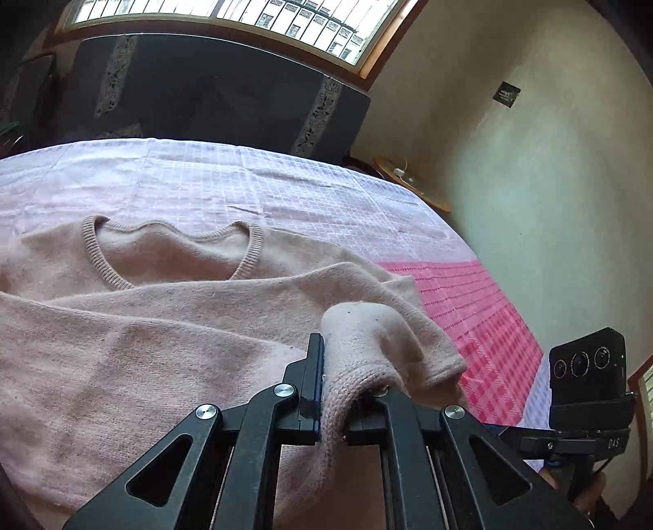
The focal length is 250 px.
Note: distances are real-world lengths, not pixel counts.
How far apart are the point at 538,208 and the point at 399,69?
1237 mm

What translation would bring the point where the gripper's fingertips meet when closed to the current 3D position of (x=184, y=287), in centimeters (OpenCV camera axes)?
(-10.0, -2.7, 2.5)

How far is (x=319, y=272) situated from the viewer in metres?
0.222

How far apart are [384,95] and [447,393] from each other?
1.711 m

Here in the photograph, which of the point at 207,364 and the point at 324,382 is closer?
the point at 324,382

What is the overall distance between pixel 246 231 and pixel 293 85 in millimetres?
1088

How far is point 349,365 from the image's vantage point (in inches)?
3.38

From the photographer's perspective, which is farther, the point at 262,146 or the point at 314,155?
the point at 314,155

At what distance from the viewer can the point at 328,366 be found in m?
0.091

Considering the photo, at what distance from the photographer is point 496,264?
1.318 m

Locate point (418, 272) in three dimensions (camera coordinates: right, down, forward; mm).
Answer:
(137, -7, 362)

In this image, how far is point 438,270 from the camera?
1.336 ft

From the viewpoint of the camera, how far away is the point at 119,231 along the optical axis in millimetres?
164

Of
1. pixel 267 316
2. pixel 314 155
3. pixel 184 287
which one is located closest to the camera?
pixel 184 287

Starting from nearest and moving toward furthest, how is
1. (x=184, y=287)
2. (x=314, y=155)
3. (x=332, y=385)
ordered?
1. (x=332, y=385)
2. (x=184, y=287)
3. (x=314, y=155)

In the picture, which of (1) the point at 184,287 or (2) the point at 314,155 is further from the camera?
(2) the point at 314,155

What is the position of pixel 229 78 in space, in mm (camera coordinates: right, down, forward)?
(-415, -839, 758)

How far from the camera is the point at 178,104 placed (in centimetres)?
72.5

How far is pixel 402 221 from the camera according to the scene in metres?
0.481

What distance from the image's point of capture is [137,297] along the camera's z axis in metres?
0.135

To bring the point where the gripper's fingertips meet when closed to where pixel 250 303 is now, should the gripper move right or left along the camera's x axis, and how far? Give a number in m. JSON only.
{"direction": "left", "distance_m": 0.057}

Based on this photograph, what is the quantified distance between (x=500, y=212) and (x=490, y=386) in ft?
4.755

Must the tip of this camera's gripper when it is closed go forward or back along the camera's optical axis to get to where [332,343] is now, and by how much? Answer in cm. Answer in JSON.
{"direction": "back", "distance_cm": 2.6}

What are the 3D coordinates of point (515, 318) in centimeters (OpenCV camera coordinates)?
(44.0, 9.8, 46.5)

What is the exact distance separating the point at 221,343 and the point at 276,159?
38.4 centimetres

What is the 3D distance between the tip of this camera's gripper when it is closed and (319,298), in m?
0.082

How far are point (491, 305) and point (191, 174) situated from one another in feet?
1.856
